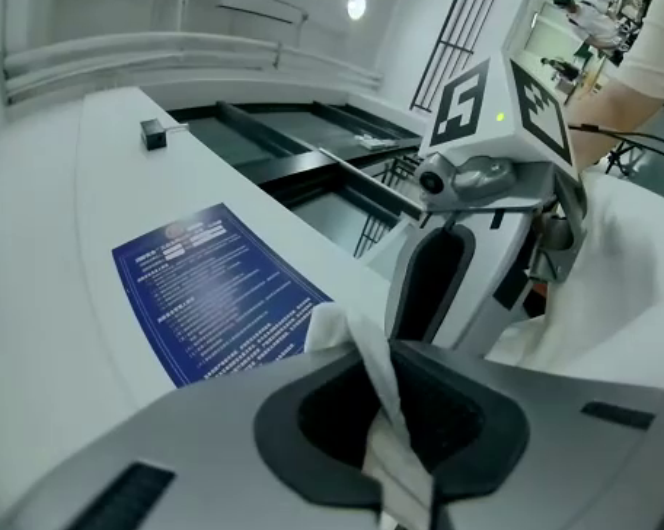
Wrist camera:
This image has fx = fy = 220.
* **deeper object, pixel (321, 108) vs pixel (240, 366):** pixel (321, 108)
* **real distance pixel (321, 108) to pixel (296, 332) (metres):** 3.9
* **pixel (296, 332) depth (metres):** 0.4
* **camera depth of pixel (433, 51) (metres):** 3.0
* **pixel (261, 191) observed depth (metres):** 0.7
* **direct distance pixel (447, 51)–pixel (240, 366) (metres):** 5.7
